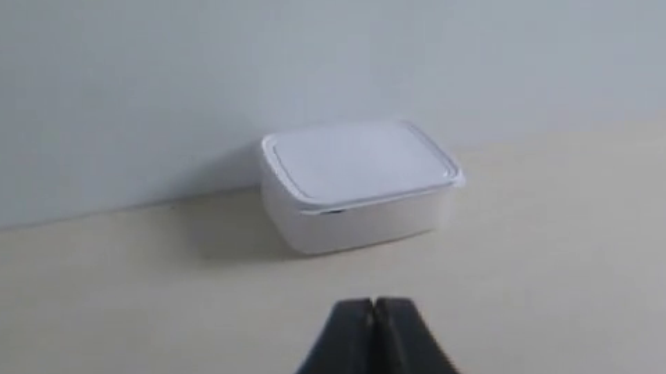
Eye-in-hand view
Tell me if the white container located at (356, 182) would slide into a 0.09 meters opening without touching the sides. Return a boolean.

False

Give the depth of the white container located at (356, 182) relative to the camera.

It's roughly 637 millimeters from the lens.

